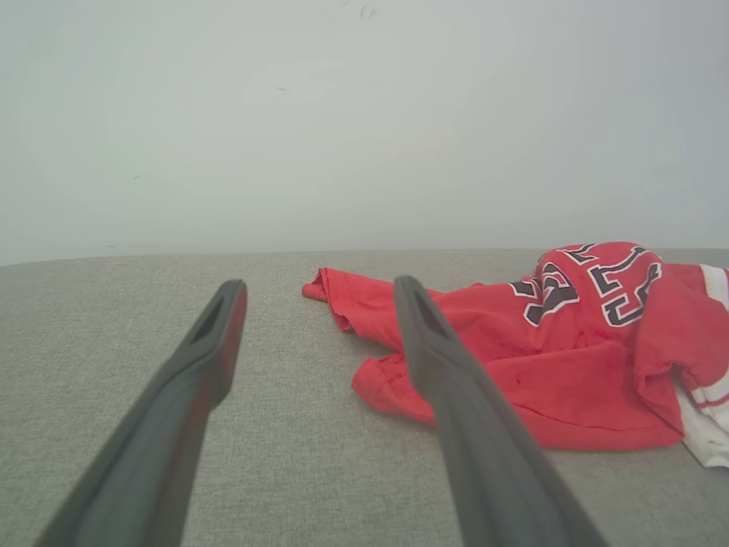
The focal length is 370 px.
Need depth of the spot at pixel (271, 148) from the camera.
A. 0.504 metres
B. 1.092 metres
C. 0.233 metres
A. 0.504 metres
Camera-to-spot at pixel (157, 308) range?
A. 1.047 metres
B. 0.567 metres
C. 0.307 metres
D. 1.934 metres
C. 0.307 metres
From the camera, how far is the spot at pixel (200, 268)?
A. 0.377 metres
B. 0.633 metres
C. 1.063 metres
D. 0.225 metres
A. 0.377 metres
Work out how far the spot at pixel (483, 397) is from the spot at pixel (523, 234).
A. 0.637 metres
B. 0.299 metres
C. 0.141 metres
A. 0.637 metres
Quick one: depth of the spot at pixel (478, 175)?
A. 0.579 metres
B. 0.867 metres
A. 0.579 metres
